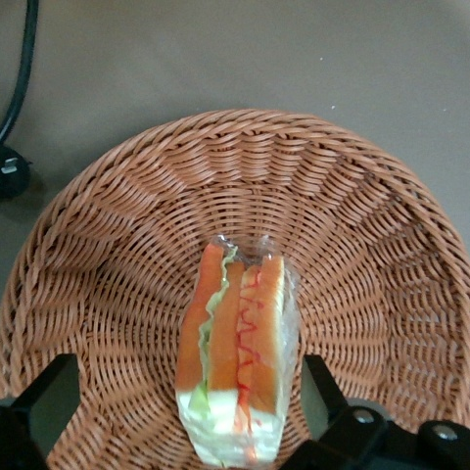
Prompt: Any reddish-brown basket in view?
Response: Yes.

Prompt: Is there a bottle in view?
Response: No.

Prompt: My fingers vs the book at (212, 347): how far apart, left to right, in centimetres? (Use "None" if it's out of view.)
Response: None

